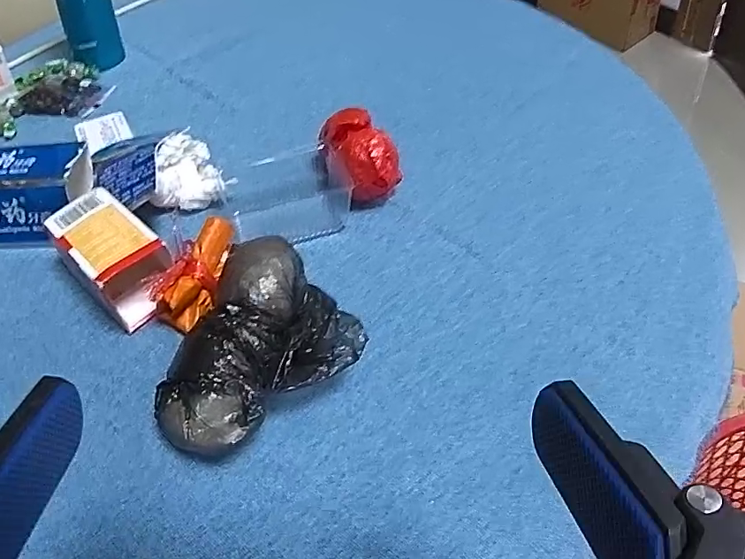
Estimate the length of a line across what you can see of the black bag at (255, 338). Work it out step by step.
Real size ≈ 10.6 cm
Edge pixels: (157, 426), (315, 285)
Size in pixels = √((315 − 157)² + (426 − 285)²) = 212 px
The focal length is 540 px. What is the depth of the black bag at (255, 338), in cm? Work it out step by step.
Depth = focal length × real size / size in pixels = 540 × 10.6 / 212 = 27.0 cm
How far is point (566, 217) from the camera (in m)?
0.35
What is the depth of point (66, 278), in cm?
34.4
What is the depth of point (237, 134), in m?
0.46
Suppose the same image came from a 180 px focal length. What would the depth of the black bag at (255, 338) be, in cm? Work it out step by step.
Depth = focal length × real size / size in pixels = 180 × 10.6 / 212 = 9.0 cm
